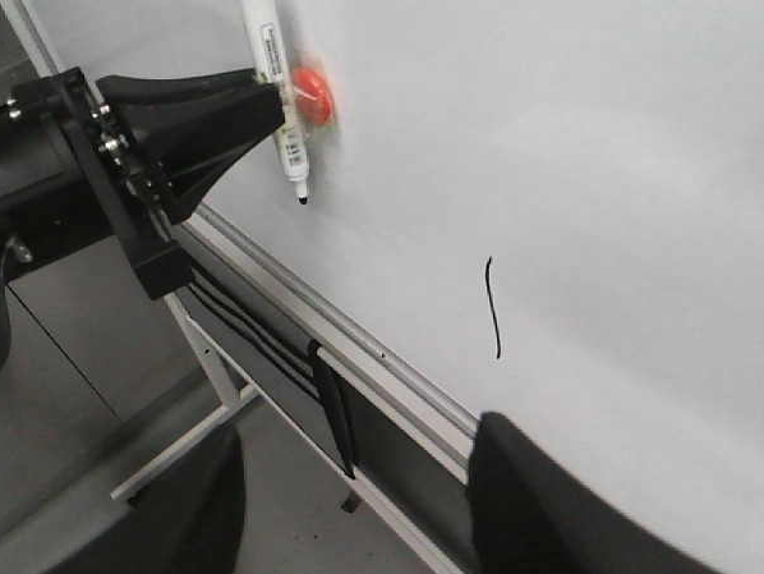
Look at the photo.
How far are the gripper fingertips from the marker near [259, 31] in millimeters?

~215 millimeters

